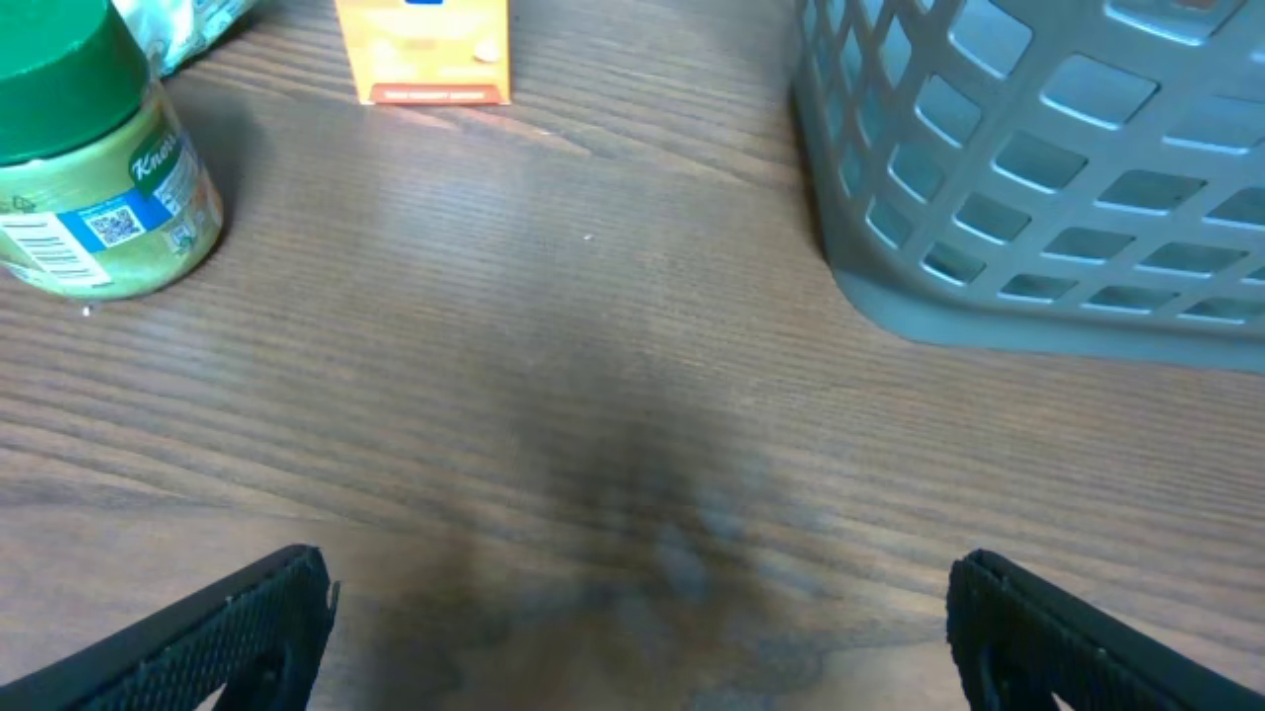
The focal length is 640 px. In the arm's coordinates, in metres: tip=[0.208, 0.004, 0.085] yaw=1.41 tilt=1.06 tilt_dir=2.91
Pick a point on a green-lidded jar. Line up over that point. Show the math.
Green-lidded jar: at (111, 218)
Spot straight below the gripper: (583, 678)
Error right in the picture ~ -0.153 m
Error up in the picture ~ 0.116 m
Picture right, in the arm's axes = (cos(yaw), sin(yaw)) = (cos(1.41), sin(1.41)) = (0.160, 0.987)
Picture up, in the arm's axes = (-sin(yaw), cos(yaw)) = (-0.987, 0.160)
Move = error right * picture right + error up * picture up = -0.153 * (0.160, 0.987) + 0.116 * (-0.987, 0.160) = (-0.139, -0.132) m
Target = tip + move = (0.208, 0.004) + (-0.139, -0.132) = (0.069, -0.128) m
Distance to move = sqrt((-0.139)**2 + (-0.132)**2) = 0.192 m
Lined up before the move (within 0.02 m)? 0.192 >= 0.02, so no
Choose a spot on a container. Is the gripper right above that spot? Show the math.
Container: at (1034, 129)
Spot straight below the gripper: (583, 678)
Error right in the picture ~ 0.108 m
Error up in the picture ~ 0.124 m
Picture right, in the arm's axes = (cos(yaw), sin(yaw)) = (cos(1.41), sin(1.41)) = (0.160, 0.987)
Picture up, in the arm's axes = (-sin(yaw), cos(yaw)) = (-0.987, 0.160)
Move = error right * picture right + error up * picture up = 0.108 * (0.160, 0.987) + 0.124 * (-0.987, 0.160) = (-0.105, 0.126) m
Target = tip + move = (0.208, 0.004) + (-0.105, 0.126) = (0.103, 0.130) m
Distance to move = sqrt((-0.105)**2 + 0.126**2) = 0.164 m
Lined up (within 0.02 m)? 0.164 >= 0.02, so no
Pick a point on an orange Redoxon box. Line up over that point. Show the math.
Orange Redoxon box: at (427, 46)
Spot straight below the gripper: (583, 678)
Error right in the picture ~ -0.083 m
Error up in the picture ~ 0.235 m
Picture right, in the arm's axes = (cos(yaw), sin(yaw)) = (cos(1.41), sin(1.41)) = (0.160, 0.987)
Picture up, in the arm's axes = (-sin(yaw), cos(yaw)) = (-0.987, 0.160)
Move = error right * picture right + error up * picture up = -0.083 * (0.160, 0.987) + 0.235 * (-0.987, 0.160) = (-0.245, -0.044) m
Target = tip + move = (0.208, 0.004) + (-0.245, -0.044) = (-0.037, -0.040) m
Distance to move = sqrt((-0.245)**2 + (-0.044)**2) = 0.249 m
Lined up before the move (within 0.02 m)? 0.249 >= 0.02, so no
